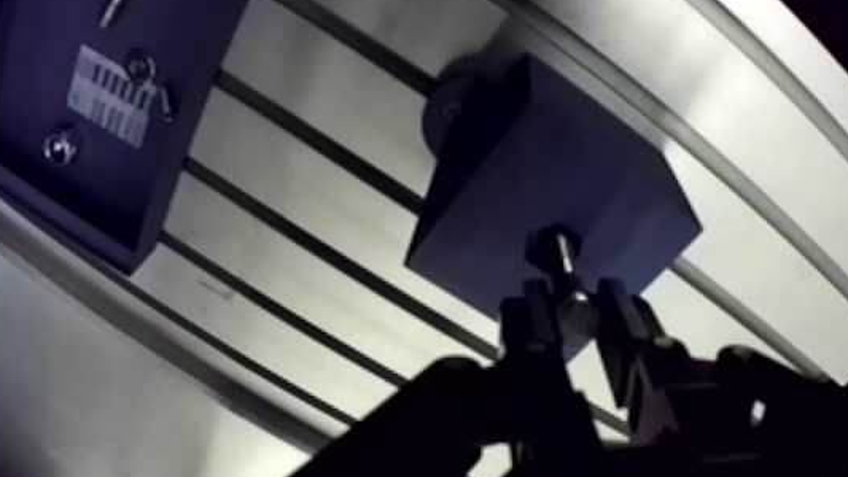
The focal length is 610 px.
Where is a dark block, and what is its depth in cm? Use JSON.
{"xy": [544, 161], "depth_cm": 18.9}
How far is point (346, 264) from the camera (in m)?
0.30
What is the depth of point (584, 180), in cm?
19.1
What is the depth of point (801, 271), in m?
0.28
